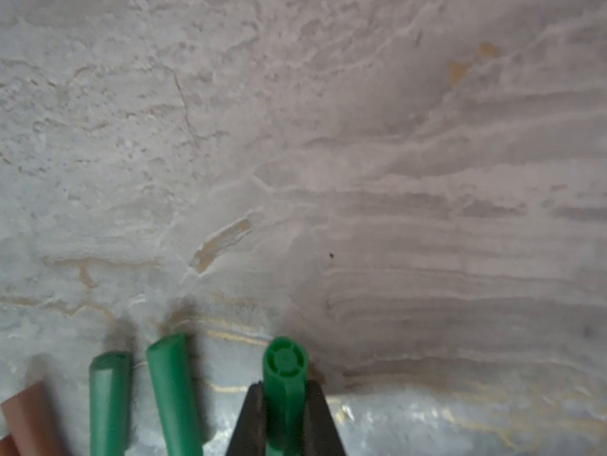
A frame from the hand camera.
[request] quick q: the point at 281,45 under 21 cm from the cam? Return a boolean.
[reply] True
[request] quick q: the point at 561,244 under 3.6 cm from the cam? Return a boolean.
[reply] False
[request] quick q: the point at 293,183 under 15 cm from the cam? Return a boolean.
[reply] True
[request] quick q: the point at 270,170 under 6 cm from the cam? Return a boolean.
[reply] False
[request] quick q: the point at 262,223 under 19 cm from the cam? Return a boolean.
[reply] True
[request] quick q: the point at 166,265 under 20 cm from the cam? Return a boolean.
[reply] True
